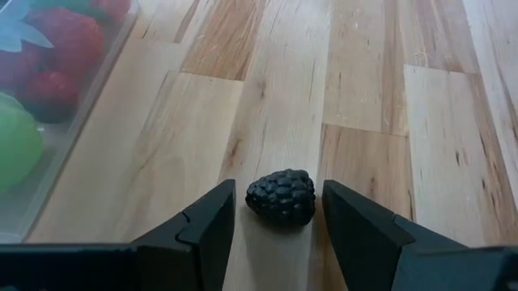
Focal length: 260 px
> Straight-line distance, gripper fingertips to the small black bumpy berry at (282, 198) in centimeters?
roughly 1 cm
